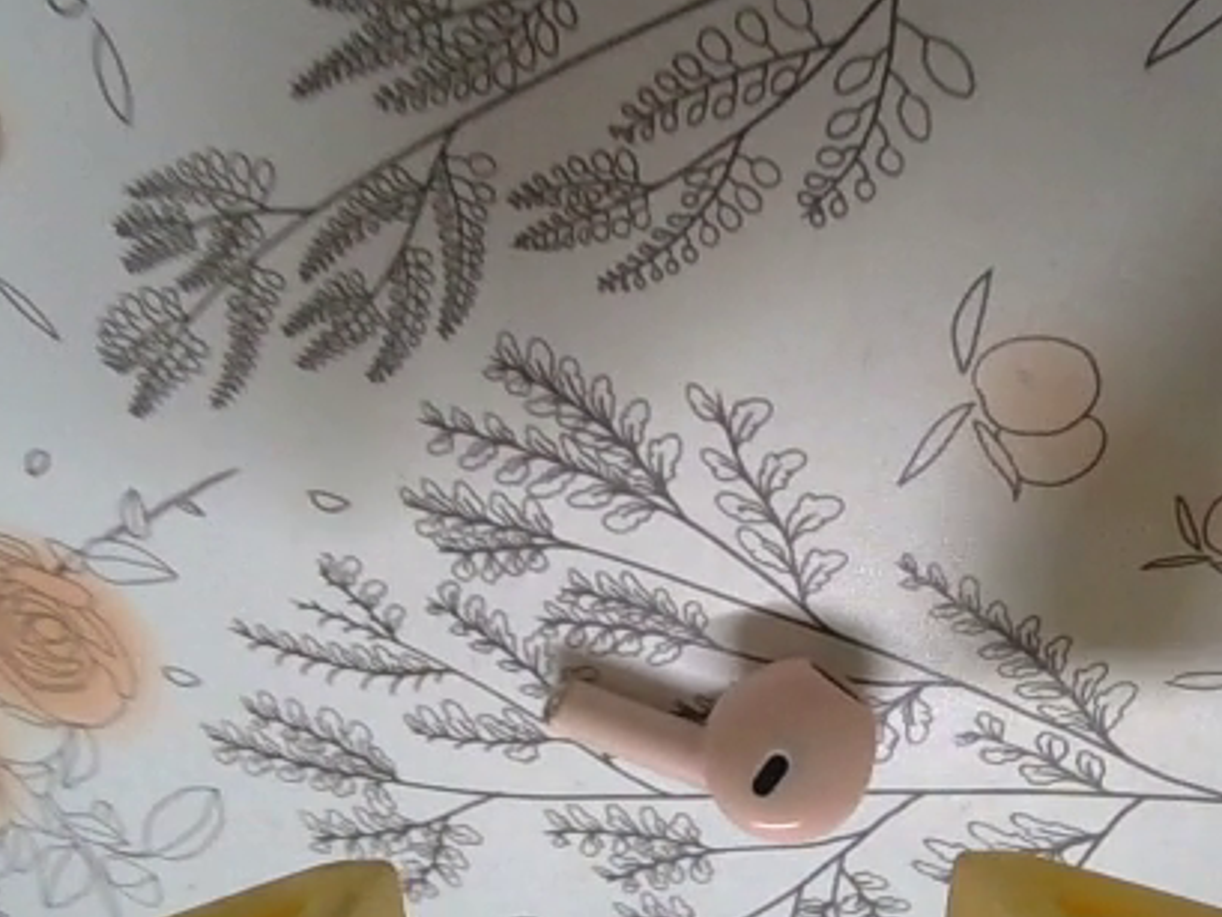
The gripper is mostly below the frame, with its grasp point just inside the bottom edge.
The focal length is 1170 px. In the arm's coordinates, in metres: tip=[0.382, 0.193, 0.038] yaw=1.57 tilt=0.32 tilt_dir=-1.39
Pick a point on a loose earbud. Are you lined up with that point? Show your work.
Loose earbud: pixel (733, 733)
Spot straight below the gripper: (739, 744)
Error right in the picture: about -0.001 m
Error up in the picture: about 0.001 m
Picture right, in the arm's axes = (cos(yaw), sin(yaw)) = (cos(1.57), sin(1.57)) = (0.001, 1.000)
Picture up, in the arm's axes = (-sin(yaw), cos(yaw)) = (-1.000, 0.001)
Move = error right * picture right + error up * picture up = -0.001 * (0.001, 1.000) + 0.001 * (-1.000, 0.001) = (-0.001, -0.001) m
Goal = tip + move = (0.382, 0.193) + (-0.001, -0.001) = (0.381, 0.192) m
Length of the move = sqrt((-0.001)^2 + (-0.001)^2) = 0.001 m
Lined up (within 0.02 m)? 0.001 < 0.02, so yes
